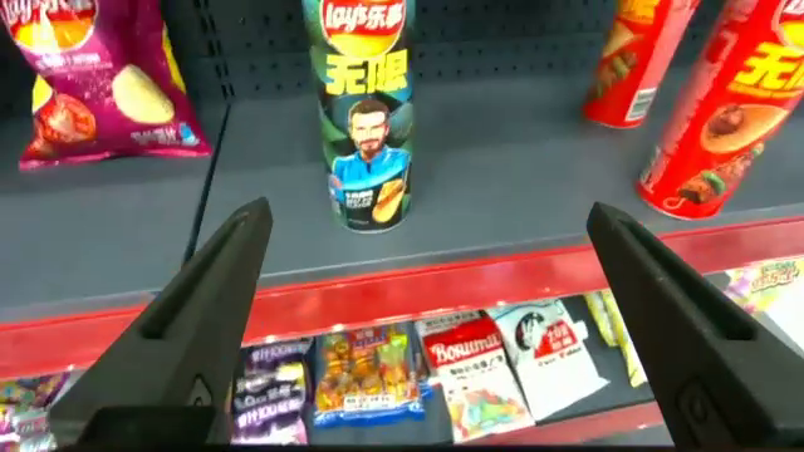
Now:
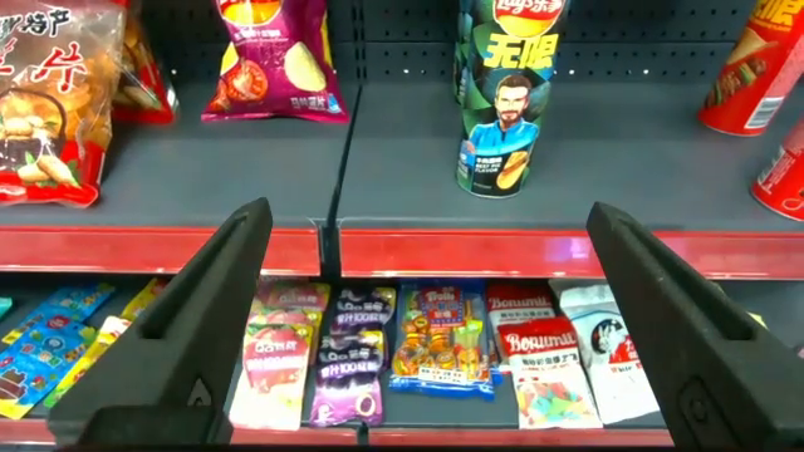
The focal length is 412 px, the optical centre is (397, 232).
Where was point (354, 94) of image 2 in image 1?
[221, 117]
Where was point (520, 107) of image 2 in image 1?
[380, 134]
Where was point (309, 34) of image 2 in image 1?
[144, 55]
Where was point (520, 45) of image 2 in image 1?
[364, 67]
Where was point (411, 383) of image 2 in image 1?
[337, 417]
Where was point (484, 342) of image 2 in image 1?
[410, 357]
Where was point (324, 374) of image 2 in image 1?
[242, 424]
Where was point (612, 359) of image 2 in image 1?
[537, 354]
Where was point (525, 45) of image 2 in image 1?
[370, 66]
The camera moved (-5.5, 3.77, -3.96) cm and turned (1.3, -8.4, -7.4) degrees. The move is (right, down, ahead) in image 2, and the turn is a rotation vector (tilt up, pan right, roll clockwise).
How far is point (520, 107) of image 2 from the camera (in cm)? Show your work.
Same point in image 1: (380, 134)
Lens distortion: small
With the camera's turn undone = (380, 134) rotated by (-1.3, 8.4, 7.4) degrees = (453, 146)
Shift in x = 453 - 520 = -67 px
Pixels from centre = 453 - 397 = 56 px
Depth = (focal length * move right - pixels from centre * move ahead) / shift = (412 * (-5.5) - 56 * (-3.96)) / (-67) = (-2266 - (-221.76)) / (-67) = -2044.24 / (-67) = 30.5 cm
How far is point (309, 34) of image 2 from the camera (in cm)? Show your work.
Same point in image 1: (144, 55)
Lens distortion: small
With the camera's turn undone = (144, 55) rotated by (-1.3, 8.4, 7.4) degrees = (244, 53)
Shift in x = 244 - 309 = -65 px
Pixels from centre = 244 - 397 = -153 px
Depth = (focal length * move right - pixels from centre * move ahead) / shift = (412 * (-5.5) - (-153) * (-3.96)) / (-65) = (-2266 - 605.88) / (-65) = -2871.88 / (-65) = 44.2 cm
